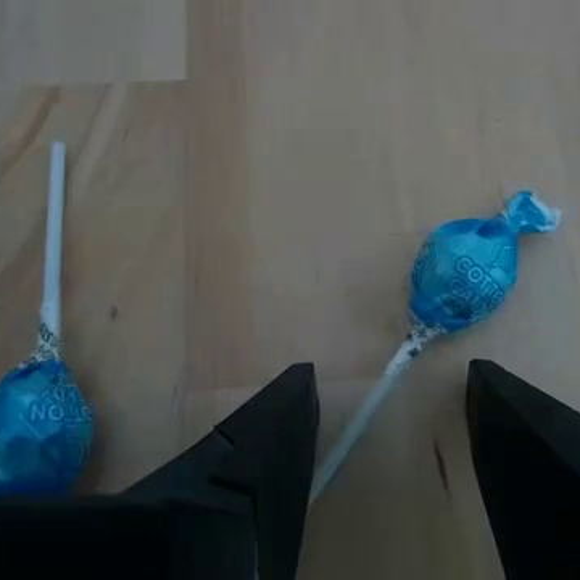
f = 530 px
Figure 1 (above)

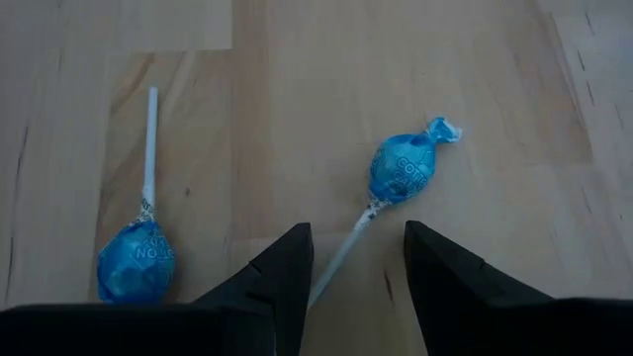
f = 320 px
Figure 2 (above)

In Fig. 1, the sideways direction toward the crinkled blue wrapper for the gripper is left.
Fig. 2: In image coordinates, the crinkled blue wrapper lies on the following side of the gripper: left.
